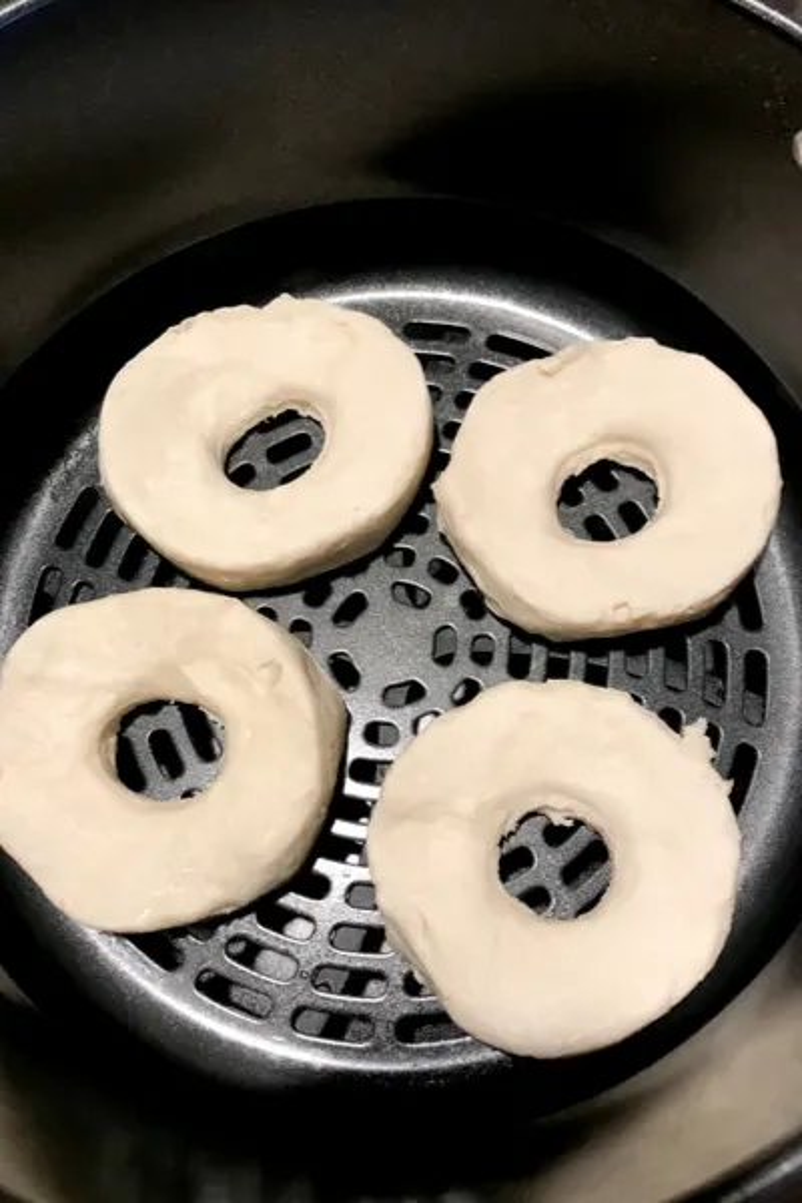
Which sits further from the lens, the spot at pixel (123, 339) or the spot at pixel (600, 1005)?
spot at pixel (123, 339)
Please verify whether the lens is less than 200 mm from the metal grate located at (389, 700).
no
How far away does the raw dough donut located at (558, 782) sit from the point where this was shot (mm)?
392
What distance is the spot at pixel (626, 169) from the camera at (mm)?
420
